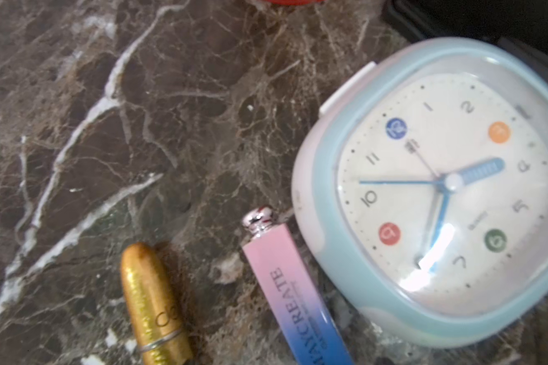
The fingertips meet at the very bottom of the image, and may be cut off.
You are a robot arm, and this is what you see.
Question: lateral delta fingertips to the gold glitter lipstick
Use a full sentence.
Answer: Measured left/right from the fingertips, the gold glitter lipstick sits 5.5 cm left.

Question: How much left-right adjustment before the fingers are lined up with the pink-to-blue square lipstick tube? Use a full sentence.
Answer: To line the gripper up with the pink-to-blue square lipstick tube, it needs to move 0.4 cm right.

Question: Along the line the hand is pointing, how far ahead of the fingertips does the gold glitter lipstick lie? Use a full sentence.
Answer: The approach-axis offset between the TCP and the gold glitter lipstick is 2.0 cm.

Question: Please tell me the depth of the clock as seen from the camera. Use a full sentence.
Answer: The clock is at a depth of 9.6 cm.

Question: Sideways and up-down adjustment to point the claw at the clock? Use a full sentence.
Answer: You point straight at the clock after moving 5.6 cm right and 4.8 cm up.

Question: how far is the pink-to-blue square lipstick tube in front of gripper along the direction its pointing
Use a full sentence.
Answer: Ignoring sideways offset, the pink-to-blue square lipstick tube is ahead of the fingertips along the tool axis by 1.8 cm.

